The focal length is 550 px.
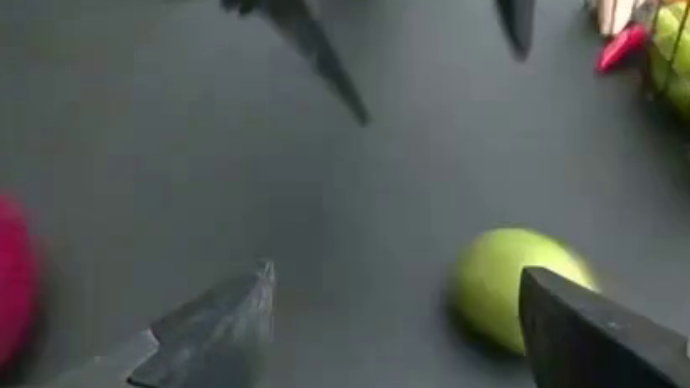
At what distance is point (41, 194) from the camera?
293 mm

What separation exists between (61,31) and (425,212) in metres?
0.301

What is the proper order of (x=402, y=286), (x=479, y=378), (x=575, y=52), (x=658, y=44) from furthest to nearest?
(x=575, y=52)
(x=658, y=44)
(x=402, y=286)
(x=479, y=378)

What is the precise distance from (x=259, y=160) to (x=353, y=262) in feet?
0.285

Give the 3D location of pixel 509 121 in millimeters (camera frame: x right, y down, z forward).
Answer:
(103, -45, 338)

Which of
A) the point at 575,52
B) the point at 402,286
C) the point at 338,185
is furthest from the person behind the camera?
the point at 575,52

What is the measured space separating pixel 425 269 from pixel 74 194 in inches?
7.46

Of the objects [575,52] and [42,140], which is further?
[575,52]

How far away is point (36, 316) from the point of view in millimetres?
245

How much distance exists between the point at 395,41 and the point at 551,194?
0.165m

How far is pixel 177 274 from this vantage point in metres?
0.260

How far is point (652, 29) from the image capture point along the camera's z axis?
1.144 feet

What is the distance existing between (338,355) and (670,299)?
0.160 m

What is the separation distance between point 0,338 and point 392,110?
0.236 meters

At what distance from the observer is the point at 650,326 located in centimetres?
7.9

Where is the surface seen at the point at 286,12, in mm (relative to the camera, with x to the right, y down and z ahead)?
(-22, -69, 209)

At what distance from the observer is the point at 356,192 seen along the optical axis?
29.8 cm

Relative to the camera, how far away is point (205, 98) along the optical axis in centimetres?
34.8

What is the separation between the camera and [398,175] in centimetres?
30.6

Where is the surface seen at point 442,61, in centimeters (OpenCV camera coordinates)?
(6.8, -9.2, 38.0)

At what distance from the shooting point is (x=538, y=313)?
0.097 m

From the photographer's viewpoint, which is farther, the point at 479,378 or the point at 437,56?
the point at 437,56

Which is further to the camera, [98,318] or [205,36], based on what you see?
[205,36]
